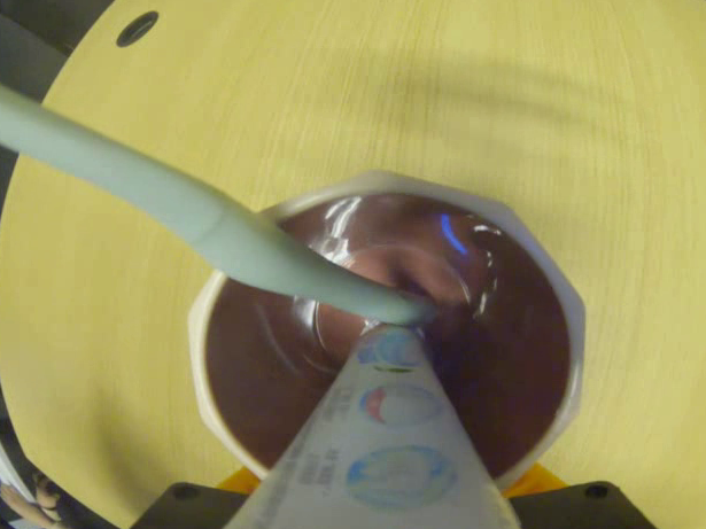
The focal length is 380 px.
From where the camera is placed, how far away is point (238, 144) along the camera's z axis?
0.710 feet

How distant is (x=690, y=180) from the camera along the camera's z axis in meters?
0.15

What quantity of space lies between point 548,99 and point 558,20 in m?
0.10

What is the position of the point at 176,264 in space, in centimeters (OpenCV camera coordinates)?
(-11.4, 0.1, 21.7)

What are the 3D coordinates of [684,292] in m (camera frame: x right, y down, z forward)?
(0.196, 0.022, 0.152)

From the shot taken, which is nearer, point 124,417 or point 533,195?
point 533,195

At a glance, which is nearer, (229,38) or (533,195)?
(533,195)

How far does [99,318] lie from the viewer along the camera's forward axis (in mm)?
230

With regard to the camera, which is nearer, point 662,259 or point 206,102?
point 662,259

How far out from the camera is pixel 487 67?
0.19 m

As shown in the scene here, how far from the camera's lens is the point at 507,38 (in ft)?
0.62

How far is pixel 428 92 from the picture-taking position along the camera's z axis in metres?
0.20

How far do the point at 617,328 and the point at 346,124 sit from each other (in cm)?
20.6

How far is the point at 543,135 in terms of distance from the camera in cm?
18.0

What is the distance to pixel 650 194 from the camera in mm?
162

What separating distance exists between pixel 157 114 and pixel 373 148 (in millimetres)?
180

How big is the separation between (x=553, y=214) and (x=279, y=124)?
0.571 feet
